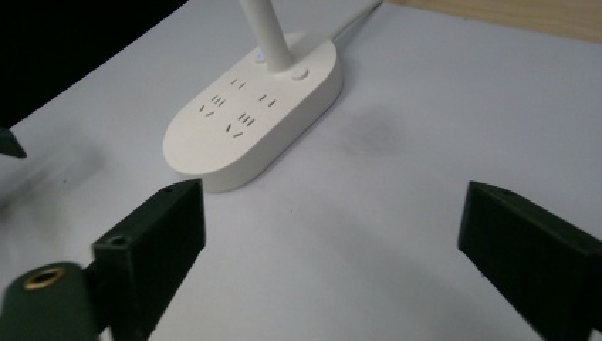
So is point [555, 283] further from the camera than 1.6 inches, would you say?
Yes
Looking at this photo, what's the depth of point [149, 147]? [inches]
12.4 inches or so.
How far from point [149, 147] is point [497, 84]? [inches]
My estimate is 12.5 inches.
Depth order question: does point [135, 283] come after point [443, 263] going away from the camera?
No
Report the point-to-point distance between point [555, 283] and point [504, 215]. [inches]
Roughly 0.7 inches.
Which is the far one, point [504, 215] or point [497, 84]?
Point [497, 84] is further away.
